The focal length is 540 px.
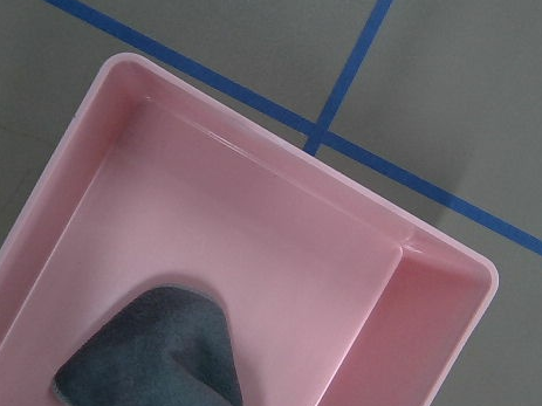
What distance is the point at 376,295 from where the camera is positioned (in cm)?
41.1

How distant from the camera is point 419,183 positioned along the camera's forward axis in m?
0.41

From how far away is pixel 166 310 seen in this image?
357mm

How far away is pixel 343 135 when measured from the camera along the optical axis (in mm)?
397

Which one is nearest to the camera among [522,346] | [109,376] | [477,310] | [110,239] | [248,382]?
[477,310]

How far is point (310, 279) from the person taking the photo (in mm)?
401

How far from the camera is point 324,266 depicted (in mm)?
401

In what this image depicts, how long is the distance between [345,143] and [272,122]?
0.06 metres

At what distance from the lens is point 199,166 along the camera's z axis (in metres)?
0.38

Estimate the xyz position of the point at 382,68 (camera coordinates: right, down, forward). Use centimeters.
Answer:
(8.0, -9.7, 39.7)

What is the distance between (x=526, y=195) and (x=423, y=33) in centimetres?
14.7

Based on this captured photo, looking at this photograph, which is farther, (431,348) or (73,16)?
(73,16)

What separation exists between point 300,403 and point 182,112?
0.761ft

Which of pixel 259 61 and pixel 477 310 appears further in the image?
pixel 259 61

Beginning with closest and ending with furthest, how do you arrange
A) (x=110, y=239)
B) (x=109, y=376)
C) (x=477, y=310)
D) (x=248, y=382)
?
(x=477, y=310) < (x=109, y=376) < (x=110, y=239) < (x=248, y=382)

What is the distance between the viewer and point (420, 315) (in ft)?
1.18

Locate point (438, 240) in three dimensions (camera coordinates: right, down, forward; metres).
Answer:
(0.094, 0.021, 0.310)

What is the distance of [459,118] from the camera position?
410 millimetres

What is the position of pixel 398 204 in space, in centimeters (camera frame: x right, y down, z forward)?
(9.5, 0.1, 40.8)

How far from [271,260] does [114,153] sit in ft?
0.44

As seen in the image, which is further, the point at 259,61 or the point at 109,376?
the point at 259,61

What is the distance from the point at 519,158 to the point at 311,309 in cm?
19.4

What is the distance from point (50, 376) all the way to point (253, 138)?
0.23m
